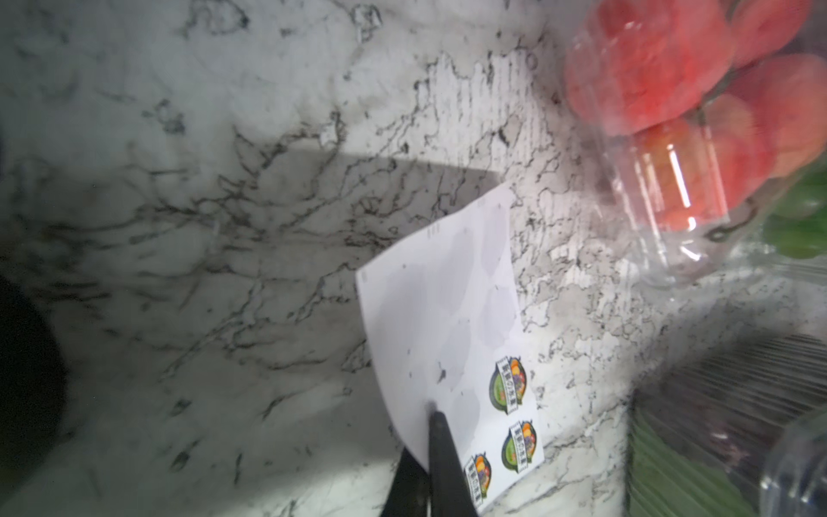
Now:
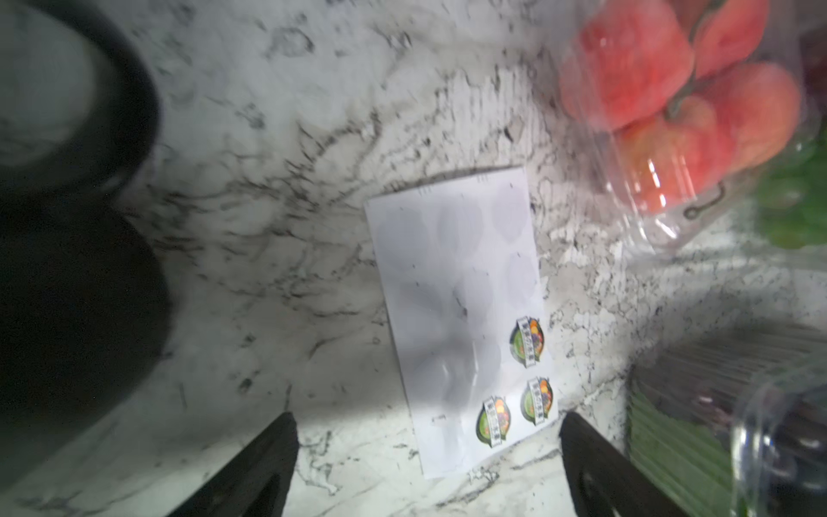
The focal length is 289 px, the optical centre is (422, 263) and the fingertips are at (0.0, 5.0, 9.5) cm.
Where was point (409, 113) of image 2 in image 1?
[381, 112]
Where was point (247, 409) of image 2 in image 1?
[185, 488]
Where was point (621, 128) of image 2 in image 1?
[643, 131]
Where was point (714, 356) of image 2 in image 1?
[720, 382]
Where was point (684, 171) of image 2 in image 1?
[717, 188]
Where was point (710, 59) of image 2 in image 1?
[745, 47]
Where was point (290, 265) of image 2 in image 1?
[231, 309]
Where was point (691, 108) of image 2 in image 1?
[726, 110]
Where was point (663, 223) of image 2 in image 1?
[689, 249]
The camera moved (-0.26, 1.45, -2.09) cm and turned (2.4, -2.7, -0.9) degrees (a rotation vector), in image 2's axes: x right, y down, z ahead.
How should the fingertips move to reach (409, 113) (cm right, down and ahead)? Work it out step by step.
Match in image 1: (381, 112)
Lens distortion: small, but non-square pixels can throw off triangulation
Estimated depth ≈ 11.2 cm
Right of the camera ≈ -0.5 cm
Down from the camera ≈ -5.5 cm
From the fingertips = (right, down, depth) - fingertips = (-0.5, -5.5, 11.2) - (0.0, 5.0, 9.5) = (-0.5, -10.5, 1.7) cm
Between the fingers? no
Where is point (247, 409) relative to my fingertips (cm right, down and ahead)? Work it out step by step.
Match in image 1: (185, 488)
Lens distortion: small
Corrected for the turn = (185, 488) rotated by (-2.4, 2.7, 0.9) degrees = (196, 495)
Disparity in y = 495 - 409 = 86 px
Pixels from centre = 495 - 263 = 232 px
Depth = (focal length · move down - pixels from centre · move ahead) / disparity = (289 · 1.45 - 232 · (-2.09)) / 86 = (419.05 - (-484.88)) / 86 = 903.93 / 86 = 10.5 cm
Right of the camera ≈ -6.4 cm
Down from the camera ≈ 5.0 cm
From the fingertips = (right, down, depth) - fingertips = (-6.4, 5.0, 10.5) - (0.0, 5.0, 9.5) = (-6.4, 0.0, 1.0) cm
Between the fingers? no
